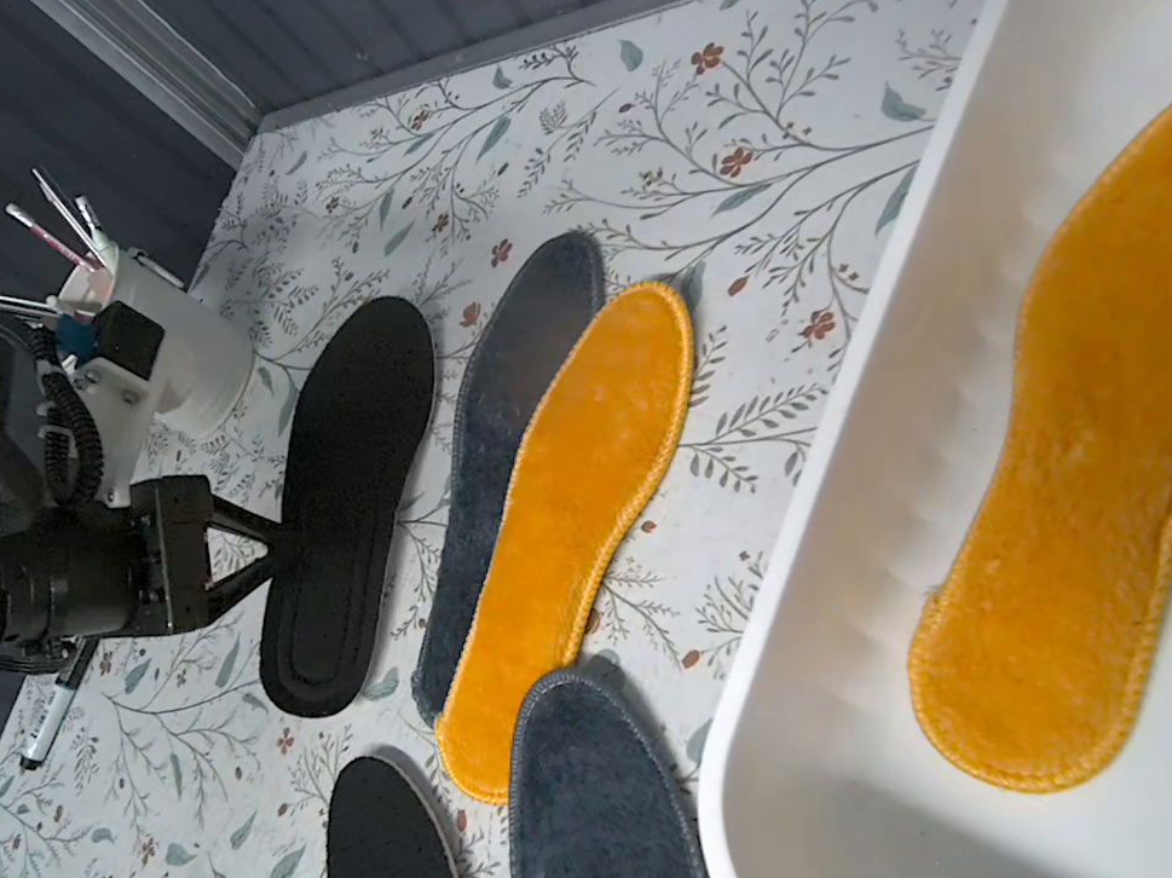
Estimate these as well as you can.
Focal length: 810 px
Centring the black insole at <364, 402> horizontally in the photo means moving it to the right.
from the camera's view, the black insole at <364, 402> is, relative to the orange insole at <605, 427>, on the left.
